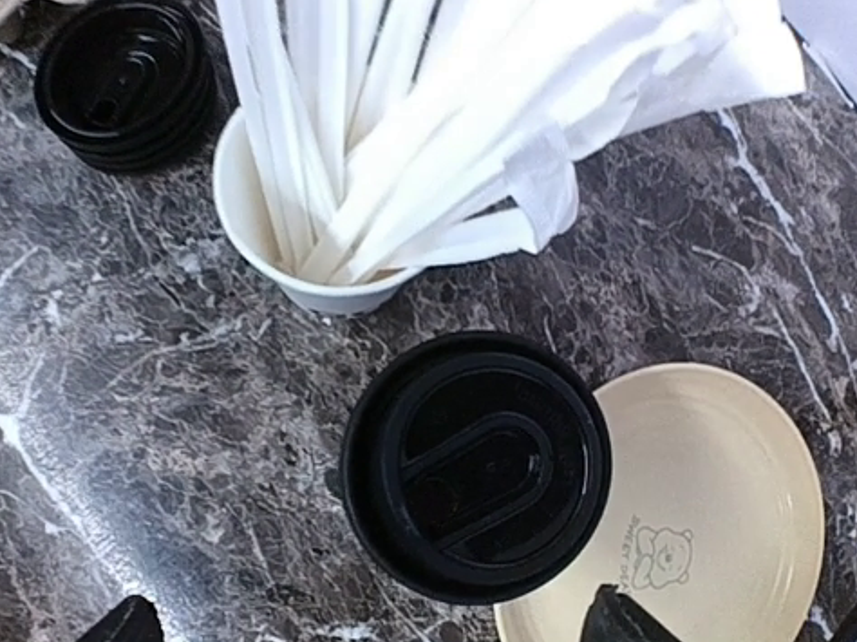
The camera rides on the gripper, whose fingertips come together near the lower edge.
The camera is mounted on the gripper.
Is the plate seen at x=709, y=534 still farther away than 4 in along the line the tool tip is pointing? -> yes
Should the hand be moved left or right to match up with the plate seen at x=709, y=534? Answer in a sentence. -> Aligning the TCP with the plate seen at x=709, y=534 requires a shift to the right.
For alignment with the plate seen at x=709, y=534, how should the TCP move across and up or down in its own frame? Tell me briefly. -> Move the gripper 7.2 in right and 5.6 in down.
